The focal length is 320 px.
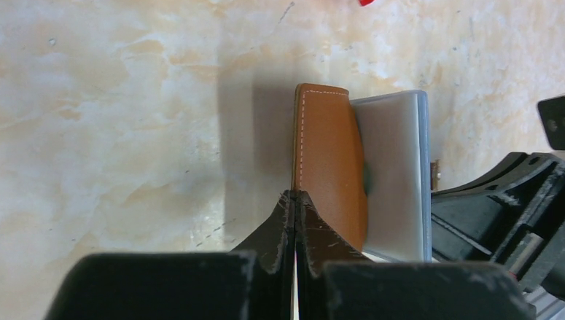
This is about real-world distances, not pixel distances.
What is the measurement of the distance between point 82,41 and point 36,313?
0.12m

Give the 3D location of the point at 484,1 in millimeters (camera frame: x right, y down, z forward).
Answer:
(211, -166, 316)

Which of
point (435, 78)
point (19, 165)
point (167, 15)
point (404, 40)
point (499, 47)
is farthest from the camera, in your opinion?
point (499, 47)

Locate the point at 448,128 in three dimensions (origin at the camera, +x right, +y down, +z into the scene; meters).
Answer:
(0.162, -0.031, 0.298)

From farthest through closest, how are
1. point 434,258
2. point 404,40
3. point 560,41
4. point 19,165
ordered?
1. point 560,41
2. point 404,40
3. point 434,258
4. point 19,165

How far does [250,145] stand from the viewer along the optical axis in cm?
18.4

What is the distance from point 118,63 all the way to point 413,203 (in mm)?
156

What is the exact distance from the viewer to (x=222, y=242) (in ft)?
0.59

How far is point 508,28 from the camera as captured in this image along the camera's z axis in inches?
13.79

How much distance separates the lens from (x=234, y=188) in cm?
18.1

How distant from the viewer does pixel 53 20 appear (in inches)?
5.13

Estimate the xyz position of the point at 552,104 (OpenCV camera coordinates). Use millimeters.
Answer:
(199, -41, 220)

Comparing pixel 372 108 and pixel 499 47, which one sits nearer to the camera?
pixel 372 108

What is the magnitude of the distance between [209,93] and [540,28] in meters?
0.47

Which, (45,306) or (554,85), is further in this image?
(554,85)

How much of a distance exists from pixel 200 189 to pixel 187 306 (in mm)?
144

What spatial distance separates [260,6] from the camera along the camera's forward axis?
0.587 ft

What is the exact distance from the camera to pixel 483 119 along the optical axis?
1.101 ft

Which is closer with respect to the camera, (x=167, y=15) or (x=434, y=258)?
(x=167, y=15)

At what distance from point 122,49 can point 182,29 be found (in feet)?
0.10

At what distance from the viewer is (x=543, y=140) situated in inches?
17.51

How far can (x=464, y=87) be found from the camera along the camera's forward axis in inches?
12.11

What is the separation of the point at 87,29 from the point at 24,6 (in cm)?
2.0
